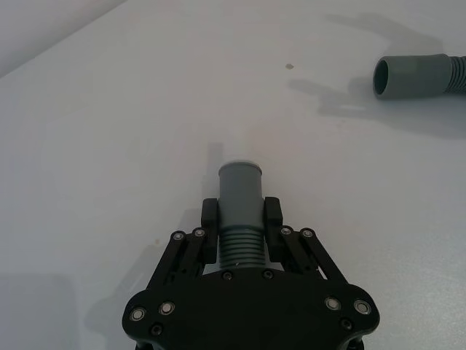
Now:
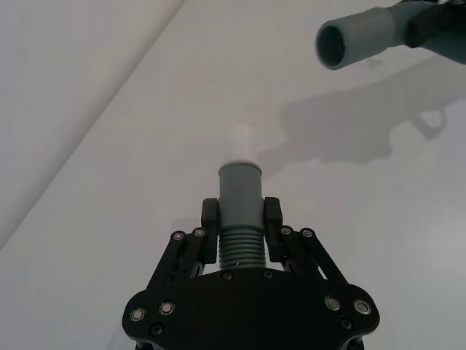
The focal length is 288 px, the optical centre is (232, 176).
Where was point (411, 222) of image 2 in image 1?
out of view
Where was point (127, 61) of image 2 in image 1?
out of view
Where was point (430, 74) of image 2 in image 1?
out of view
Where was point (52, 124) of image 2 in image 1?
out of view
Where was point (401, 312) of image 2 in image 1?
out of view
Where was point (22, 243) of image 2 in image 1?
out of view
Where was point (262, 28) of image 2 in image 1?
out of view
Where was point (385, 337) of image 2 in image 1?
out of view
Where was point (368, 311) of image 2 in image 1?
on the gripper
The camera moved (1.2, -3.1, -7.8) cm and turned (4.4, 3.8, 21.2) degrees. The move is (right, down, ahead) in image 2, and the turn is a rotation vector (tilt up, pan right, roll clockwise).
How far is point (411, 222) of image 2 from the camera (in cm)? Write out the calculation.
In image 1: out of view, so can't triangulate
Depth ≈ 22.7 cm
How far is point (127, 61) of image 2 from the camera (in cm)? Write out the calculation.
In image 1: out of view, so can't triangulate
Depth ≈ 36.3 cm
